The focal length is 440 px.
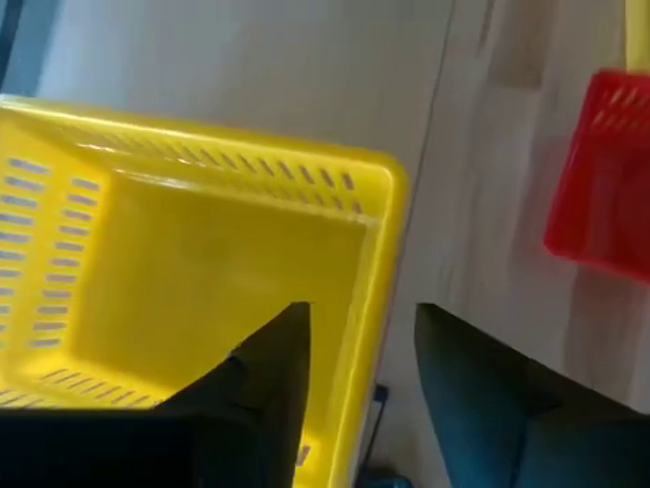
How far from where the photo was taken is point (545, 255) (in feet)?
0.986

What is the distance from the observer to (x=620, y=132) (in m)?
0.291

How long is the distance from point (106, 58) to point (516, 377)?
17.39 inches

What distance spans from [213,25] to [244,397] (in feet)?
1.275

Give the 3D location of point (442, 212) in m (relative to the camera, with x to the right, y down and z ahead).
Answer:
(0.085, -0.023, 0.319)

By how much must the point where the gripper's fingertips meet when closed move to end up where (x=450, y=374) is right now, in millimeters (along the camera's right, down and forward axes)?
(12, 5, -26)

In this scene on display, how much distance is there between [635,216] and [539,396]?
29.3 cm

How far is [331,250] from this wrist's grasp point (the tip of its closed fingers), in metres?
0.078

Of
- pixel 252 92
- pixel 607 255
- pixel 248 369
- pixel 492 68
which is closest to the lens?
pixel 248 369

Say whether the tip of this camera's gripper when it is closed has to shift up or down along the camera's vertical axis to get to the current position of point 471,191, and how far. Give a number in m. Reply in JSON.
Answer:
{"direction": "up", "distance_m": 0.058}

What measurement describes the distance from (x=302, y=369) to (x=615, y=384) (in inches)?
11.17

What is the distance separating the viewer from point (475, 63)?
32.6 centimetres

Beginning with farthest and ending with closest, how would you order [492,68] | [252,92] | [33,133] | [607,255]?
[252,92]
[492,68]
[607,255]
[33,133]

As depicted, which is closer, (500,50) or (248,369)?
(248,369)

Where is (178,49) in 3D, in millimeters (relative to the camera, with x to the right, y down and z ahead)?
(-128, -169, 382)

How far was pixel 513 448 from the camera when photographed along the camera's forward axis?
6.2 cm

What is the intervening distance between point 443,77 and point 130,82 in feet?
0.880

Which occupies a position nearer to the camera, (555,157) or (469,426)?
(469,426)

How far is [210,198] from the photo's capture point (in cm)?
19.8

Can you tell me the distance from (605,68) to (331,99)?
0.198m

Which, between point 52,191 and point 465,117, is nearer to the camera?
point 52,191

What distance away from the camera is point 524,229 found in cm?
30.5

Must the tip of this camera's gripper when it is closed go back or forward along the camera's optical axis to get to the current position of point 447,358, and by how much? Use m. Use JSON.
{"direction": "back", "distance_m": 0.025}

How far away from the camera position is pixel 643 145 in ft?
0.961

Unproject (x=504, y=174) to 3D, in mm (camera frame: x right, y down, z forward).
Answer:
(129, -50, 312)

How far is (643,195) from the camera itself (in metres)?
0.290

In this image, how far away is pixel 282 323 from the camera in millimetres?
91
